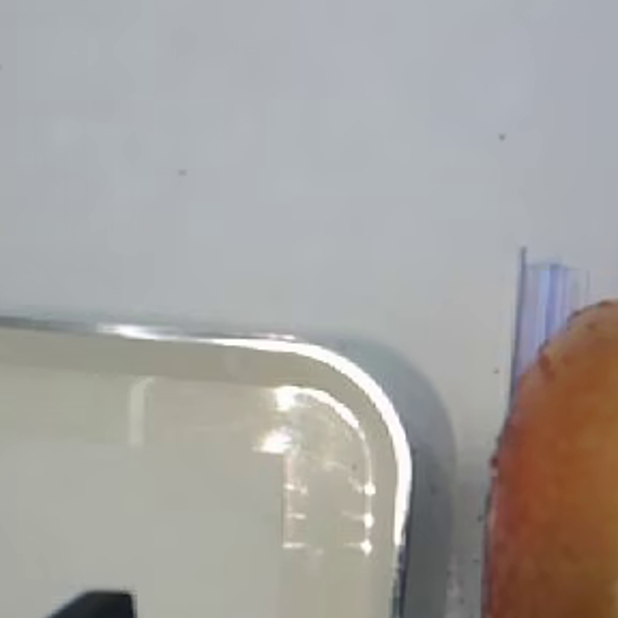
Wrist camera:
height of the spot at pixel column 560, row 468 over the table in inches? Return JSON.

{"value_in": 3.6}

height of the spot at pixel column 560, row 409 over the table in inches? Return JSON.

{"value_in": 3.4}

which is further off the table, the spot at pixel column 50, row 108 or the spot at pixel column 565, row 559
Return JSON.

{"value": "spot at pixel column 565, row 559"}

